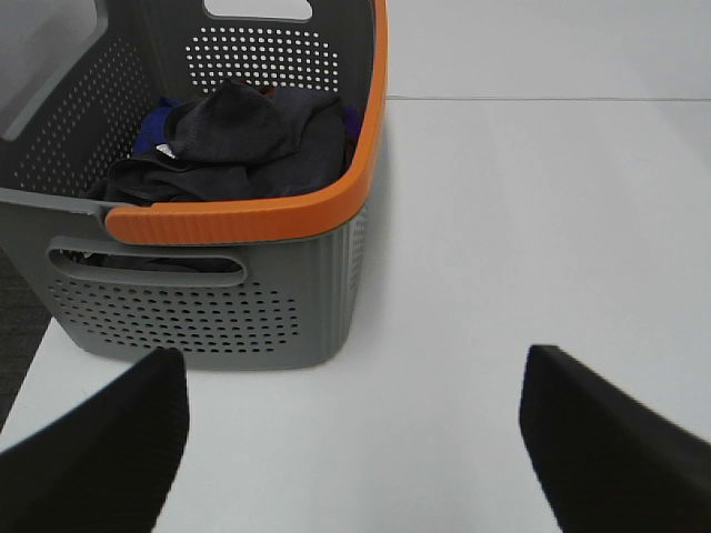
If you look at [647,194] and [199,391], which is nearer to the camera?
[199,391]

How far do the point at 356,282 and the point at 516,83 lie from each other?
1.419 ft

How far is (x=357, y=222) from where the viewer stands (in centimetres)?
36.7

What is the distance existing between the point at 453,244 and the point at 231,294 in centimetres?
25.9

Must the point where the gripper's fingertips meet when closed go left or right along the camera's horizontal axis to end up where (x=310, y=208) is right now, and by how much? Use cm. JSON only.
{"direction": "left", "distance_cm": 2.3}

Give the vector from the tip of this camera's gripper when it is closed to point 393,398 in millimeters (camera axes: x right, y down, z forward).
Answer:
(31, 89, 306)

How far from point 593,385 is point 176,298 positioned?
12.00 inches

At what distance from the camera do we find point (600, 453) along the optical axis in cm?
8.9

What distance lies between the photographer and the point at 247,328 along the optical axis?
386 millimetres

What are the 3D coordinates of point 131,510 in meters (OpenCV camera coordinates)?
(-0.038, 0.045, 0.094)

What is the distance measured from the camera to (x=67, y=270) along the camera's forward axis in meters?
0.342

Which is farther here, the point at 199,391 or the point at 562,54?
the point at 562,54

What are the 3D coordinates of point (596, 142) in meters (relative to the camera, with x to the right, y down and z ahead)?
(0.289, -0.119, 0.659)

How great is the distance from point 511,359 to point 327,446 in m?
0.166

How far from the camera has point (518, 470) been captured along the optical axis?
0.389 m

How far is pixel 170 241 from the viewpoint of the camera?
301 millimetres

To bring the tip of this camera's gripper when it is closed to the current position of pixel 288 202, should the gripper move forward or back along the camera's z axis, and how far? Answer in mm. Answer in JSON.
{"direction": "forward", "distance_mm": 173}

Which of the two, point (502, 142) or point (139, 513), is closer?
point (139, 513)

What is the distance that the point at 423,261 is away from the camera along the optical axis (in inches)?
20.66

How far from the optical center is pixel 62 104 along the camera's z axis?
0.452 metres

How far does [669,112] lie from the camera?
0.705m

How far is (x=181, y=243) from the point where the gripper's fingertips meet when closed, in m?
0.207

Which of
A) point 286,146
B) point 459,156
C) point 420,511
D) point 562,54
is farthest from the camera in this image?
point 562,54

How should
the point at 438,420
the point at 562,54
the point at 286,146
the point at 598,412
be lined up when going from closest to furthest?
the point at 598,412 < the point at 438,420 < the point at 286,146 < the point at 562,54

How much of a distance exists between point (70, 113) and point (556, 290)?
450mm

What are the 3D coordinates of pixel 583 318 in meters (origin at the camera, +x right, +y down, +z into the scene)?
(0.200, 0.066, 0.480)

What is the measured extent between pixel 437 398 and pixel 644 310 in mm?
209
